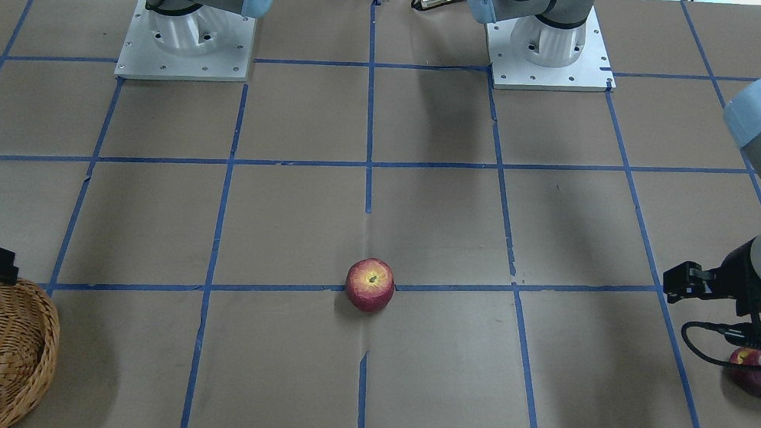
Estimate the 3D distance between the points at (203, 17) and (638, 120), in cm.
86.9
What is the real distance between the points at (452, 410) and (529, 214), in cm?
35.9
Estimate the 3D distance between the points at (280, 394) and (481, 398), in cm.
29.1
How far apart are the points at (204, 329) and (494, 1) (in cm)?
71.2
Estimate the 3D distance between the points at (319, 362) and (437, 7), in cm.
79.2
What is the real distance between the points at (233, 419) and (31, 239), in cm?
45.8
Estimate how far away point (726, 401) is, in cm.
79.4
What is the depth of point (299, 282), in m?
0.852
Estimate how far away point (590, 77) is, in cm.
108.8
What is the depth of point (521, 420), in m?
0.766
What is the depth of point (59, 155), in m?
0.945
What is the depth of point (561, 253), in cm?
90.1
